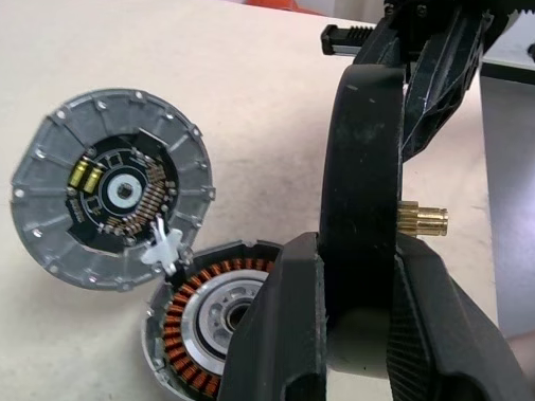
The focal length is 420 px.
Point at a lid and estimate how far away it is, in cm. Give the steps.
Location: (113, 193)
Edge pixels: (67, 282), (159, 99)
Span in pixels = √((159 - 67)² + (282 - 99)²) = 205 px
Real span ≈ 8.8 cm
Distance = focal length · real span / span in pixels = 420 · 8.8 / 205 = 18.0 cm
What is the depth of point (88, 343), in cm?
21.0
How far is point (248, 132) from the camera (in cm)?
35.1
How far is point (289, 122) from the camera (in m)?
0.37
